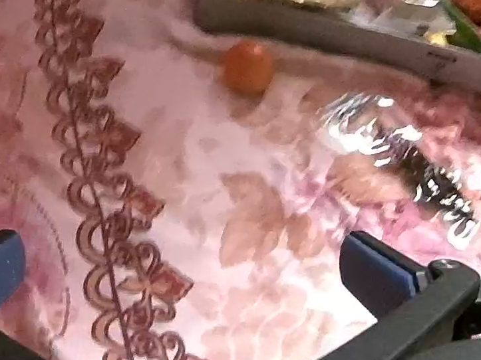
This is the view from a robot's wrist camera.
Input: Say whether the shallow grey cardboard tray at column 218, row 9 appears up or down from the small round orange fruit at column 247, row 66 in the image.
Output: up
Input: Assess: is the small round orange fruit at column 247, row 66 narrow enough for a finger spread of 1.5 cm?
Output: No.
